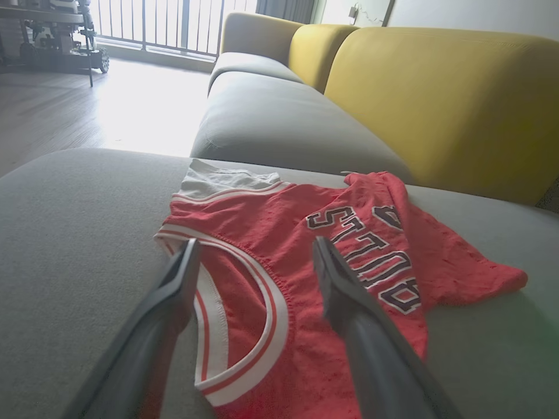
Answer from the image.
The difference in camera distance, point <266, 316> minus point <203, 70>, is -326.1 cm.
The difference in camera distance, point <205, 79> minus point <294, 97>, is 196.5 cm.
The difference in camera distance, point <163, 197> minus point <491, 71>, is -32.2 cm.
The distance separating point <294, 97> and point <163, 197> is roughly 93.9 cm.
